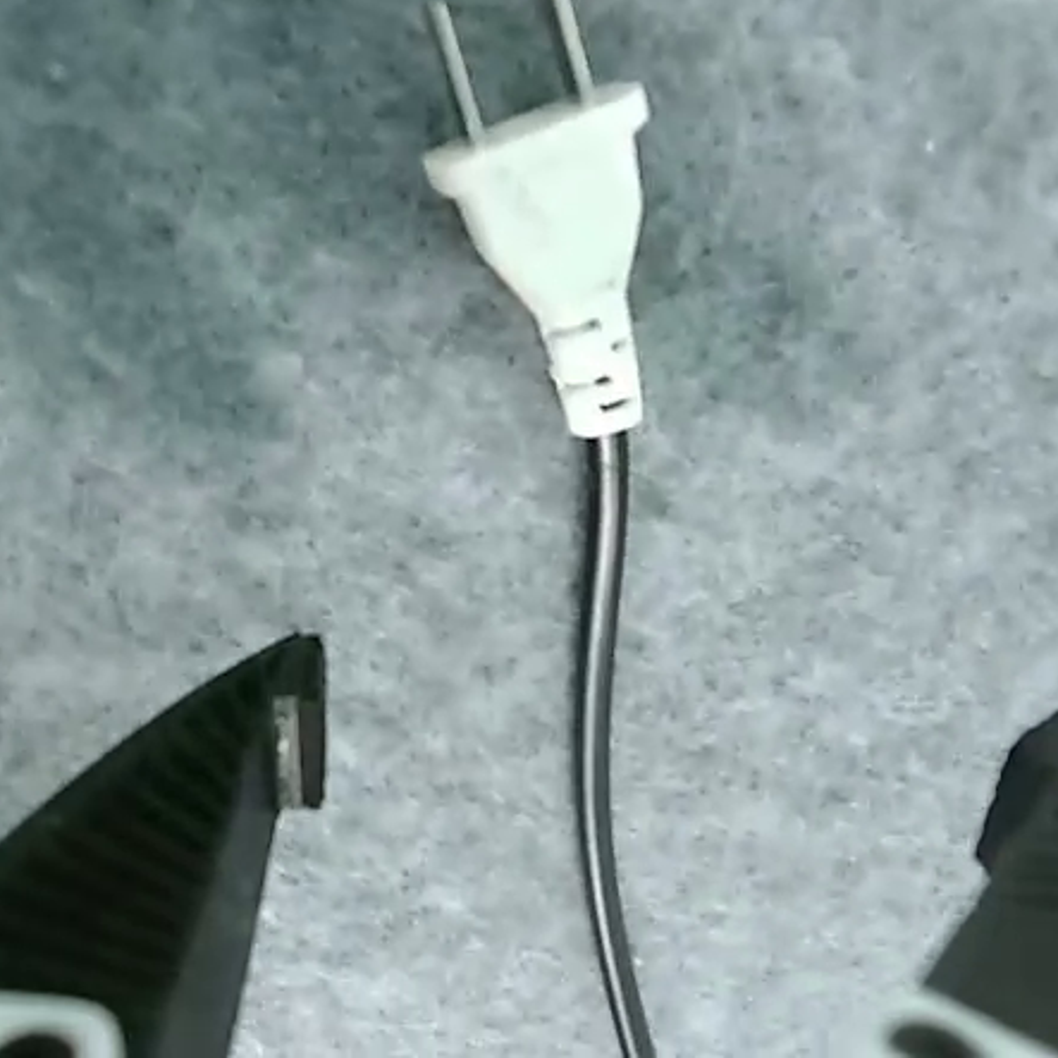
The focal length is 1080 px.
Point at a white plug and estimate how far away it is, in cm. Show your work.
Position in the image: (545, 185)
Edge pixels: (446, 196), (640, 201)
Span in pixels = √((640 − 446)² + (201 − 196)²) = 194 px
Actual span ≈ 2.2 cm
Depth = focal length × actual span ÷ span in pixels = 1080 × 2.2 ÷ 194 = 12.2 cm
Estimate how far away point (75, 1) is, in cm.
12.6
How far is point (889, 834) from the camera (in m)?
0.17
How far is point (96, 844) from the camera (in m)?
0.09
